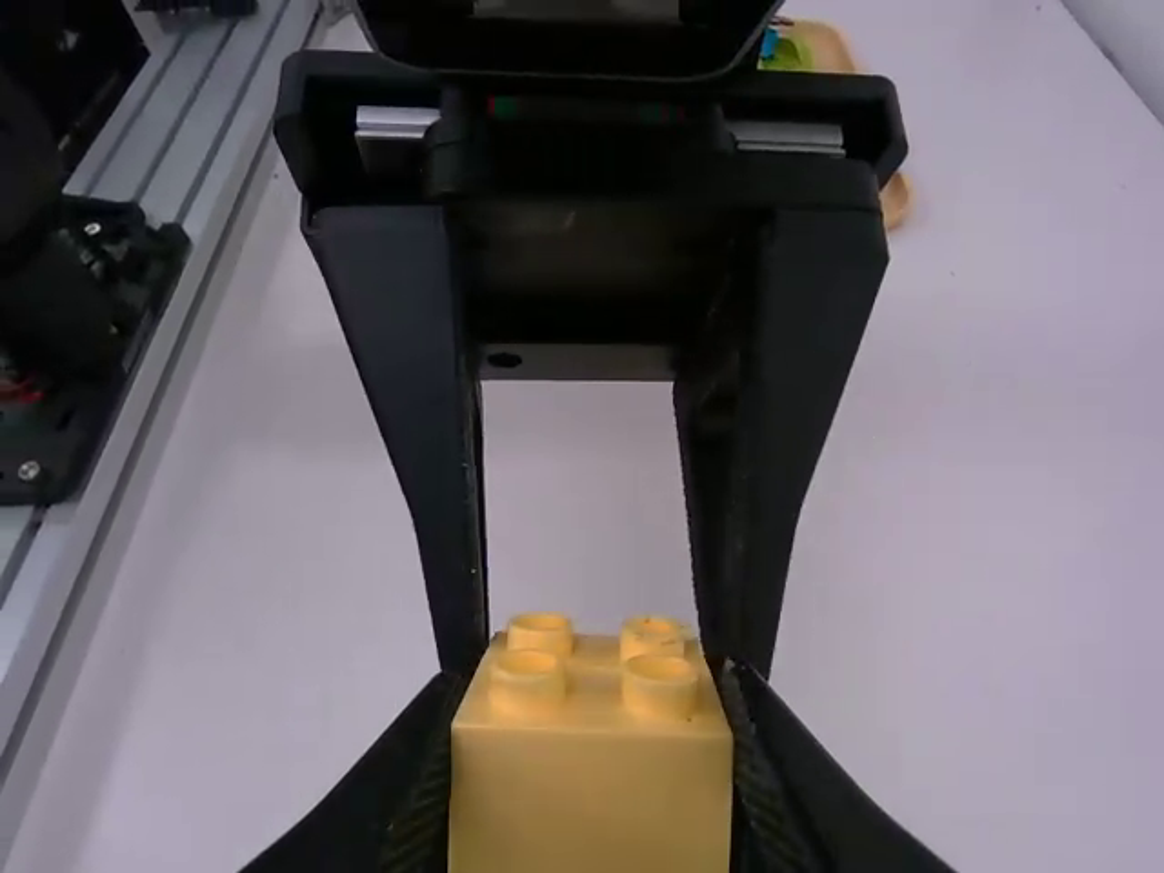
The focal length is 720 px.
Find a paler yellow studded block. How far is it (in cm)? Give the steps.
Pixel: (592, 741)
Endpoints: (453, 742), (730, 742)
Apparent size = 730 − 453 = 277 px
Physical size ≈ 3.0 cm
Depth = focal length × physical size ÷ apparent size = 720 × 3.0 ÷ 277 = 7.8 cm
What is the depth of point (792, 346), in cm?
10.5
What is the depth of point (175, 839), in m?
0.289
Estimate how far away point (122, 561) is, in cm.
36.4
